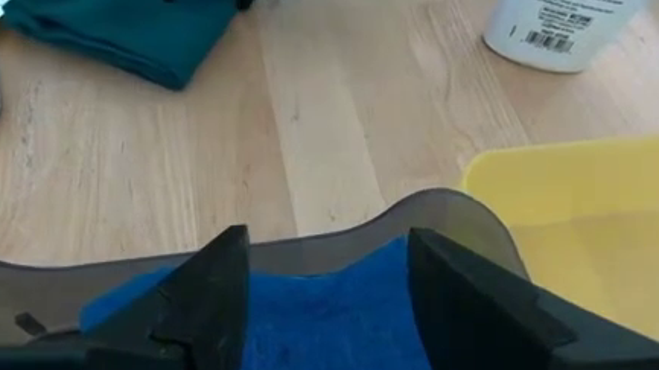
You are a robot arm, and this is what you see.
Left or right of the claw is the yellow tray seen at <632, 213>? Return JSON. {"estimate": "right"}
The green cloth seen at <87, 6>: how far in front of the fingers, along the direction the hand points (cm)? Return JSON. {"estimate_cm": 19.6}
Checking: how far is the yellow tray seen at <632, 213> from my camera right now (cm)? Return JSON. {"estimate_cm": 25.6}
